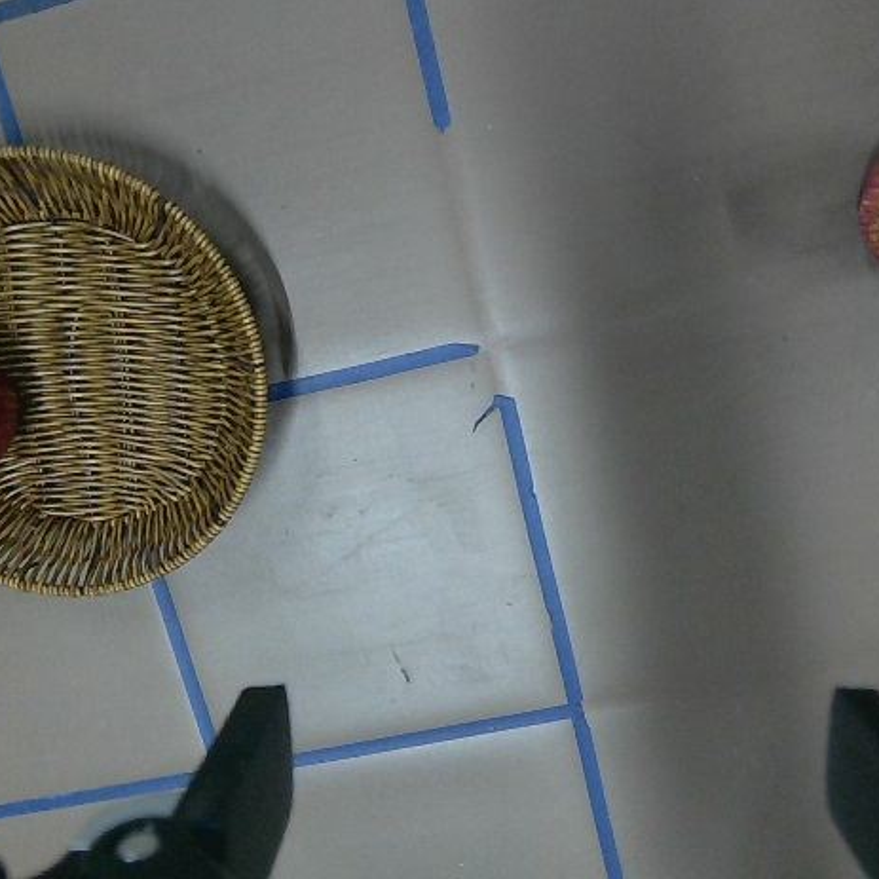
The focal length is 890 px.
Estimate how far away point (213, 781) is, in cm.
11.4
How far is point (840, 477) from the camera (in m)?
0.510
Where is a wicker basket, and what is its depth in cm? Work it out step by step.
Location: (42, 261)
Endpoints: (60, 152), (60, 593)
Apparent size = 593 - 152 = 441 px
Actual size: about 24.4 cm
Depth = focal length * actual size / apparent size = 890 * 24.4 / 441 = 49.2 cm
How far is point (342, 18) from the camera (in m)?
0.463
